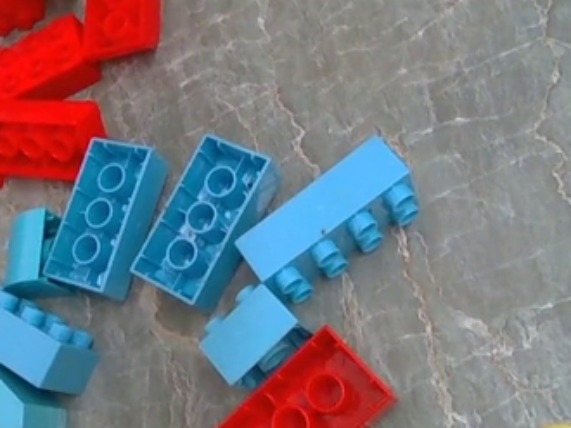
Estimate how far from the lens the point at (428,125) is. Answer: 27.7 cm.
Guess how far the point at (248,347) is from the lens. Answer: 23.3 cm.
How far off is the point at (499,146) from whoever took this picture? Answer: 26.7 cm.
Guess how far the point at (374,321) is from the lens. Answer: 25.7 cm.
